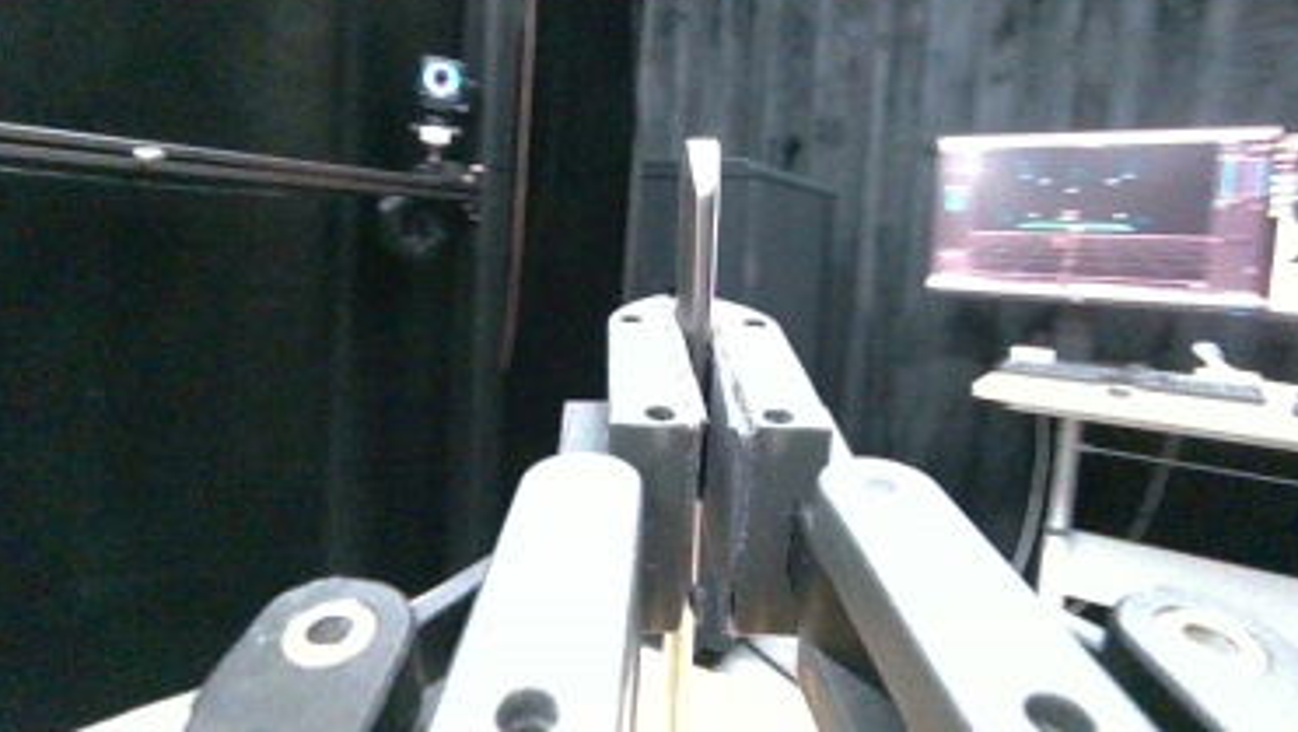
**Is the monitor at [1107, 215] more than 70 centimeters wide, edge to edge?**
no

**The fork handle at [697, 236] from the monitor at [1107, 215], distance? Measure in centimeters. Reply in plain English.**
Straight-line distance, the fork handle at [697, 236] to the monitor at [1107, 215]: 178.9 centimeters.

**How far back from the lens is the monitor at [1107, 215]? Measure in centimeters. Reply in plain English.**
Relative to the camera, the monitor at [1107, 215] sits at a depth of 156.7 centimeters.

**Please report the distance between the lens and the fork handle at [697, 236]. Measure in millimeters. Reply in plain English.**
From where the picture was taken, the fork handle at [697, 236] is about 93 millimeters away.

